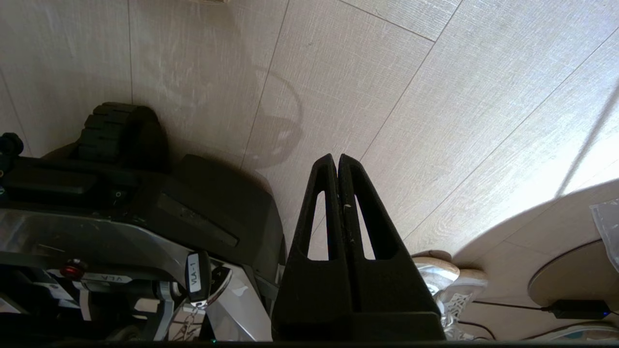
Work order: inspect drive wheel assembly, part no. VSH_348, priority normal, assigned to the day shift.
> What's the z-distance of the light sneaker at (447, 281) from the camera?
723 millimeters
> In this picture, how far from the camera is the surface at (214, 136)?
551 millimeters
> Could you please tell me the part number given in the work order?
VSH_348
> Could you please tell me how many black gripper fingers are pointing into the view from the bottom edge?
There are two black gripper fingers.
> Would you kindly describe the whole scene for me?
The view looks down on a light wood-look floor, with a closed black gripper reaching in from the bottom. On the left is a dark machine with a chunky black wheel and some grey parts. Light-coloured shoes and a dark cable can be seen towards the lower right.
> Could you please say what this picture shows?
It shows a black gripper above a pale plank floor, with a dark wheeled machine on the left and light shoes at the lower right.
